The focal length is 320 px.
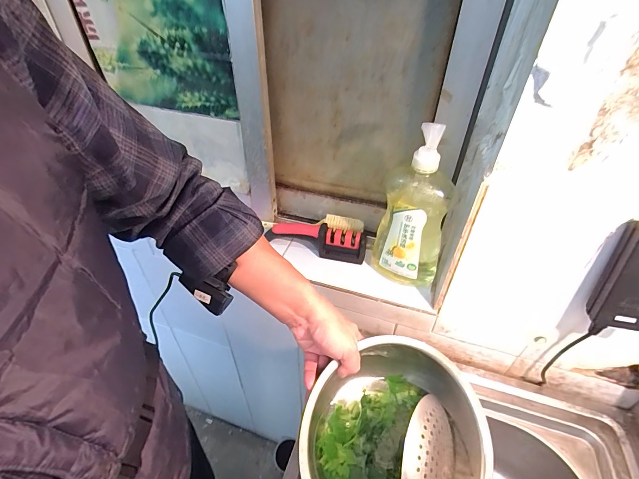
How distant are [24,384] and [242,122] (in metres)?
0.50

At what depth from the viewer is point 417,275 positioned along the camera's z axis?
1.815 ft

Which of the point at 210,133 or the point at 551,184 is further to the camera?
the point at 210,133

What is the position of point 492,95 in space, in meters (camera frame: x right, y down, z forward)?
(0.222, -0.185, 0.418)

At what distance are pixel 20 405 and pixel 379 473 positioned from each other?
41.7cm

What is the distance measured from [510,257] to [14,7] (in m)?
0.54

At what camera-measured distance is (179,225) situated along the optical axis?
37.9 cm

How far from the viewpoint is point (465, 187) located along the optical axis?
501mm

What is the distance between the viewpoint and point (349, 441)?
0.46m

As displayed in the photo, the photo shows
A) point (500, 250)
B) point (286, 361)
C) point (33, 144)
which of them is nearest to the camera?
point (33, 144)

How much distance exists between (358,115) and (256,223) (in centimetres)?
27.0

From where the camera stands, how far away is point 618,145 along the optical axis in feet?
1.06

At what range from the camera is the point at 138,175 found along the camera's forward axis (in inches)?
11.91

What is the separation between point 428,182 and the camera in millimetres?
446

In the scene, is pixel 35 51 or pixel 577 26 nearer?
pixel 35 51

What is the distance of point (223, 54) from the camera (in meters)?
0.53

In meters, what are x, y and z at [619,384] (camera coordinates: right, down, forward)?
(0.460, 0.222, 0.499)

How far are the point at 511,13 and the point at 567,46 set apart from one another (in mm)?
122

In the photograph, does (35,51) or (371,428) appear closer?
(35,51)

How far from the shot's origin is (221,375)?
1.00m

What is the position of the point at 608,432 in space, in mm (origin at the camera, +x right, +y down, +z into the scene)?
(439, 293, 494)

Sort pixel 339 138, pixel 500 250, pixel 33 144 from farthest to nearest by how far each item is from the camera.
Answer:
pixel 339 138 → pixel 500 250 → pixel 33 144

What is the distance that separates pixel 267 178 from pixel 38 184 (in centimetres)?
44.5
